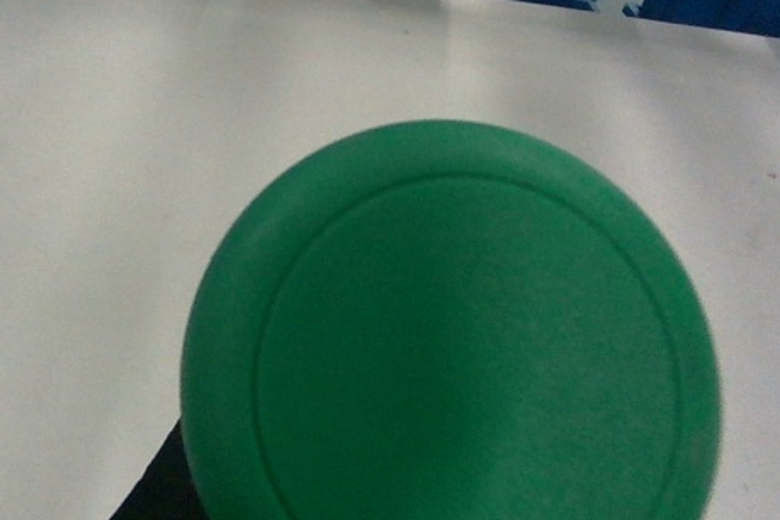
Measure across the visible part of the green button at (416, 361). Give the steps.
Physical span ≈ 5.3 cm
Opposite edges: (182, 361), (716, 361)
Apparent span = 716 - 182 = 534 px
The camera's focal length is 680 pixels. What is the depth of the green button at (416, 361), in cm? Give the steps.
Depth = focal length · physical span / apparent span = 680 · 5.3 / 534 = 6.7 cm
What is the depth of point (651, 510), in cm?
6.1
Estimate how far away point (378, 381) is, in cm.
6.4
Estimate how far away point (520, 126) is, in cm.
45.0
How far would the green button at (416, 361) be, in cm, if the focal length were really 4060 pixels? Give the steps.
Depth = focal length · physical span / apparent span = 4060 · 5.3 / 534 = 40.3 cm
